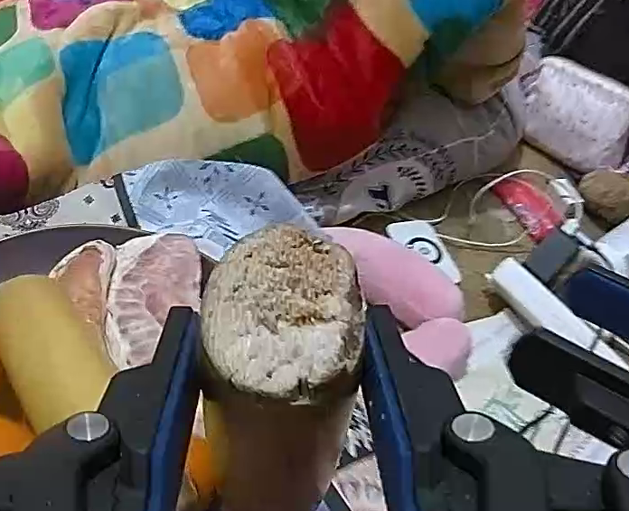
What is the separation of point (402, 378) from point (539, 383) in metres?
0.061

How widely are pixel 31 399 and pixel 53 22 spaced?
1.623 ft

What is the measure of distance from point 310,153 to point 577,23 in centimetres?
62.7

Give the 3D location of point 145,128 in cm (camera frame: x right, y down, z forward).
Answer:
(-14.9, -11.1, 46.7)

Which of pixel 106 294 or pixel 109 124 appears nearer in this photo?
pixel 106 294

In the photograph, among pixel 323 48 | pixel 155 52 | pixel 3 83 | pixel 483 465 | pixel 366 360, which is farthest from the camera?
pixel 323 48

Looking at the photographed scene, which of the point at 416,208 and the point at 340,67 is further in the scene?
the point at 416,208

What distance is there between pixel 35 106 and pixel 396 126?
0.379 meters

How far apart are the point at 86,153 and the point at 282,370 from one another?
422 mm

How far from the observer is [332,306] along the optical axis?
102mm

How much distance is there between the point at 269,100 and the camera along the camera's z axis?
0.511m

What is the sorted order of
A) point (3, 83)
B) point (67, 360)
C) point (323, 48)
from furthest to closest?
1. point (323, 48)
2. point (3, 83)
3. point (67, 360)

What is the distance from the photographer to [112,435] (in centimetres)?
7.8

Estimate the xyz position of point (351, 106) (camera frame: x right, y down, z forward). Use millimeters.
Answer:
(37, -146, 532)

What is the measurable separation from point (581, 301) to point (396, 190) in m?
0.471

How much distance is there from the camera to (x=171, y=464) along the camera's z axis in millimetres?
82

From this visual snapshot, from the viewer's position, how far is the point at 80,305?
0.224 m

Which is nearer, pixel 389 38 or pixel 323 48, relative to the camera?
pixel 389 38

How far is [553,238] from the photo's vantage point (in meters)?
0.566

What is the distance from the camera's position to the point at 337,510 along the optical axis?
0.701 feet

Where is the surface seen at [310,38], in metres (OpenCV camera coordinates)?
(-0.003, -0.233, 0.568)

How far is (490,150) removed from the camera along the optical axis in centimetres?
69.1

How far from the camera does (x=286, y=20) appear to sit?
60.0cm
